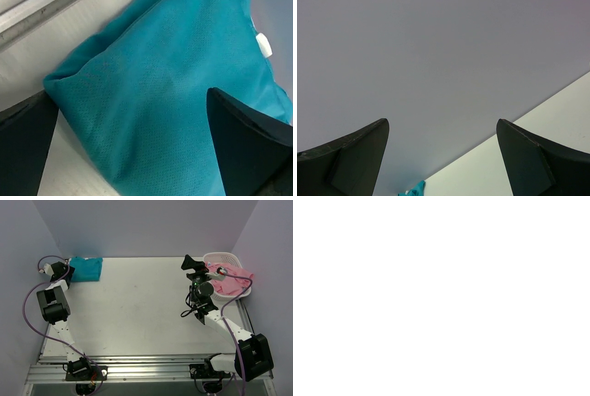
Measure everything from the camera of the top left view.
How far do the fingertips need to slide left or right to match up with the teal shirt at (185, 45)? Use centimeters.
3.5 cm right

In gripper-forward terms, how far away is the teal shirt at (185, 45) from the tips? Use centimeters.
5.3 cm

